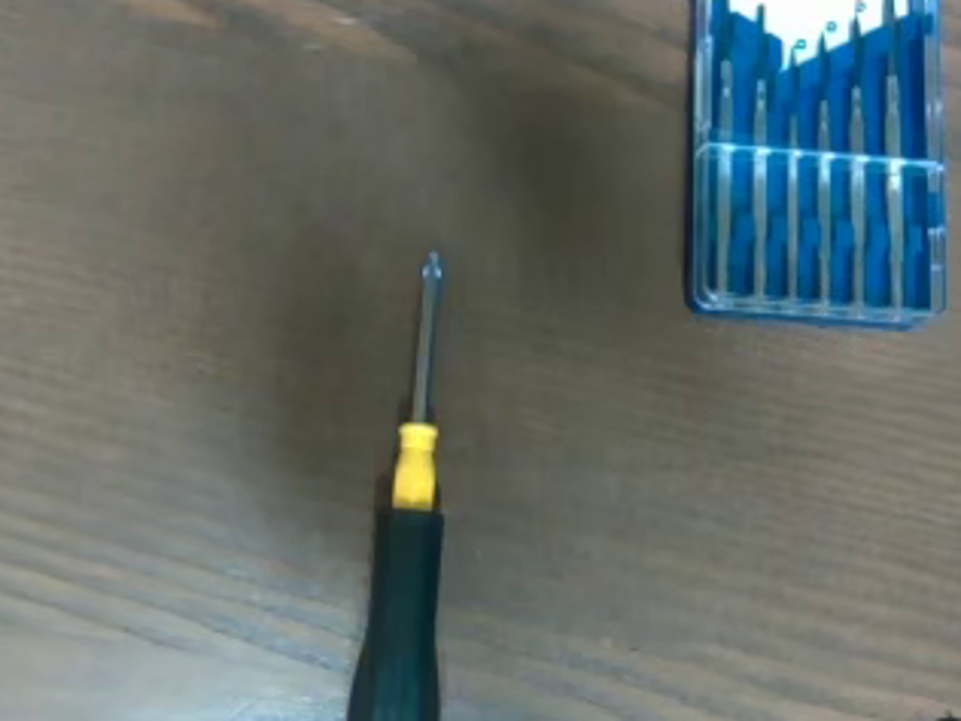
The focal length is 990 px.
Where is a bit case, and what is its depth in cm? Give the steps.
Position in the image: (819, 80)
Edge pixels: (695, 100), (942, 107)
Apparent size = √((942 − 695)² + (107 − 100)²) = 247 px
Physical size ≈ 7.3 cm
Depth = focal length × physical size ÷ apparent size = 990 × 7.3 ÷ 247 = 29.3 cm
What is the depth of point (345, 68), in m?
0.30
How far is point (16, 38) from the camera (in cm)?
29.5
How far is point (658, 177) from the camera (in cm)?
29.3
